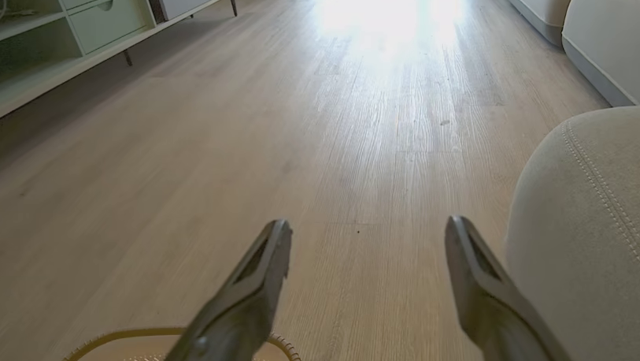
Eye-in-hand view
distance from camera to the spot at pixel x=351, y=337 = 62 centimeters
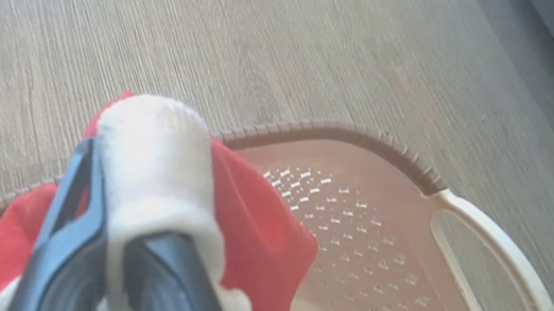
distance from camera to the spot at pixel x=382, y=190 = 33 centimeters
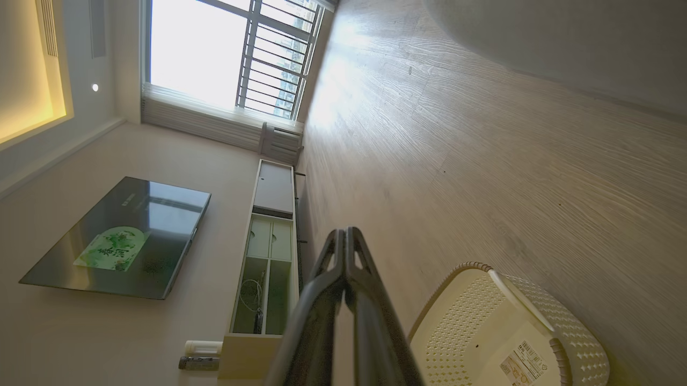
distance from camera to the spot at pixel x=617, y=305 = 35 centimeters
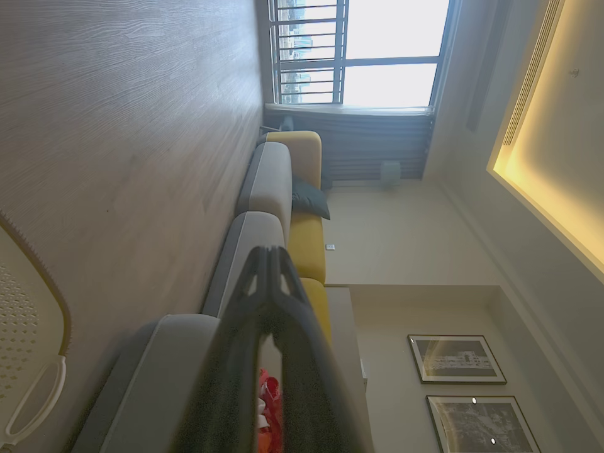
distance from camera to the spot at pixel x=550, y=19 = 272 centimeters
